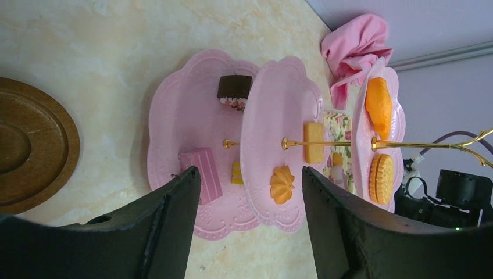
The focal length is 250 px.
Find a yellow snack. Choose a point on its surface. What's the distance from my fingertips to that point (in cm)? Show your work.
Where the fingertips would meet: at (250, 172), depth ~ 14.9 cm
Yellow snack: at (379, 102), depth ~ 21.2 cm
Forward = object depth - fingertip depth = 21.2 - 14.9 = 6.3 cm
Right of the fingertips ~ 10.9 cm
Down from the fingertips ~ -5.1 cm
Distance = sqrt(forward**2 + right**2 + down**2) = sqrt(6.3**2 + 10.9**2 + (-5.1)**2) = 13.6 cm
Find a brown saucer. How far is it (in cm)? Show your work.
Pixel: (40, 145)
Edges: (39, 90), (39, 203)
Apparent span = 203 - 90 = 113 px
Real span ~ 9.5 cm
Distance from the camera = focal length * real span / apparent span = 250 * 9.5 / 113 = 21.0 cm
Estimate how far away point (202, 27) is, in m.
0.349
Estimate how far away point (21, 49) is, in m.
0.211
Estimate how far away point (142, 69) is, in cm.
28.6
